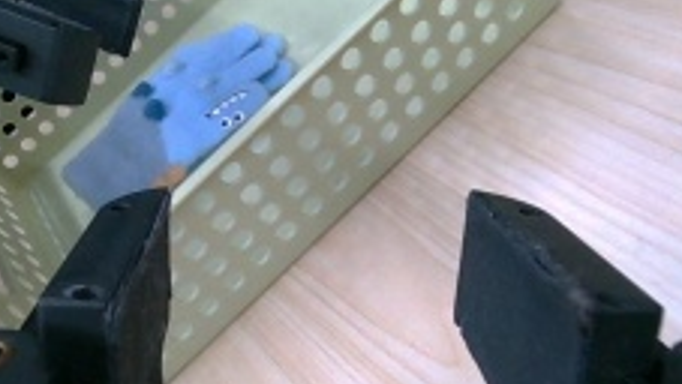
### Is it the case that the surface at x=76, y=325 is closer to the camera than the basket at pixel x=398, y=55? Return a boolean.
true

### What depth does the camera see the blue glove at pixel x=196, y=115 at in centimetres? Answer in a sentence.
The camera sees the blue glove at pixel x=196, y=115 at a depth of 32.9 cm.

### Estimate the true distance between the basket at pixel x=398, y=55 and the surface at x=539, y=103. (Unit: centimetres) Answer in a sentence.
distance from the basket at pixel x=398, y=55 to the surface at x=539, y=103 is roughly 6.9 cm

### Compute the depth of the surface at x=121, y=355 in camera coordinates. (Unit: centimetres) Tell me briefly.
The surface at x=121, y=355 sits 7.0 cm from the camera.

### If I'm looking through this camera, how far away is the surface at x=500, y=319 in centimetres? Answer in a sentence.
The z-distance from the camera to the surface at x=500, y=319 is 9.3 cm.

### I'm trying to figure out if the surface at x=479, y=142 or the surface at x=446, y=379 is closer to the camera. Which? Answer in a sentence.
Of the surface at x=479, y=142 and the surface at x=446, y=379, the camera is closer to the surface at x=446, y=379.

